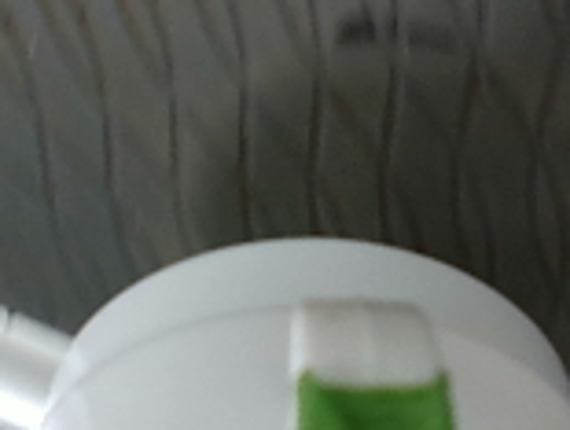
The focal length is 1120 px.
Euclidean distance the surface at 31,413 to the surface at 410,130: 0.080 m
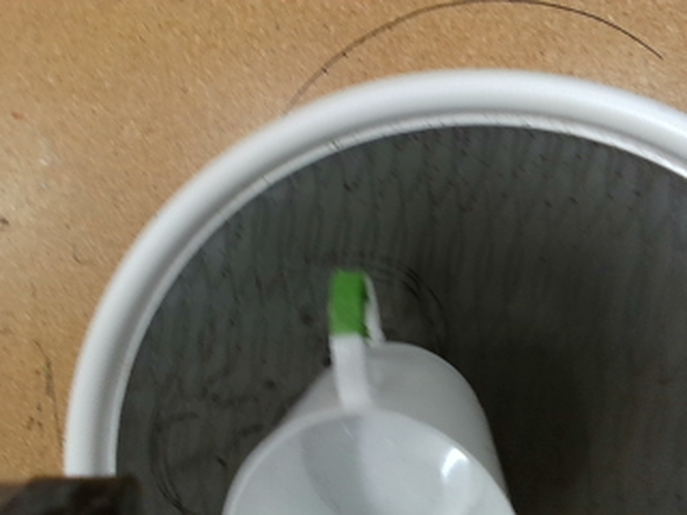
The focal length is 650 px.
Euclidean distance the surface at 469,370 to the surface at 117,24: 0.323 m
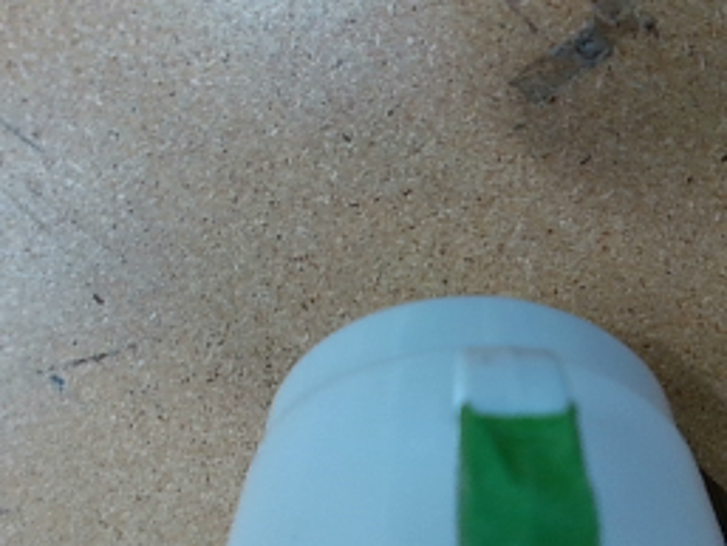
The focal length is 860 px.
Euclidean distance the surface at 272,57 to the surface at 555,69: 0.088 m
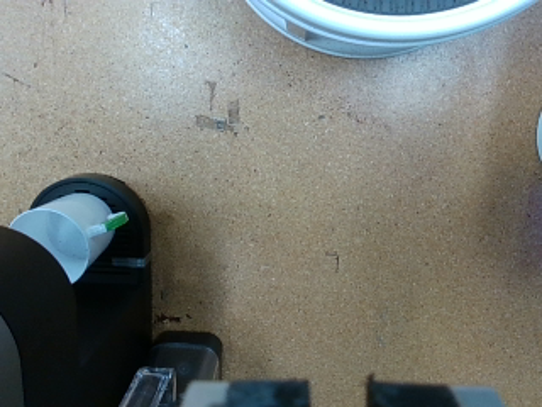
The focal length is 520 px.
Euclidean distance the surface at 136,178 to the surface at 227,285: 0.151 m
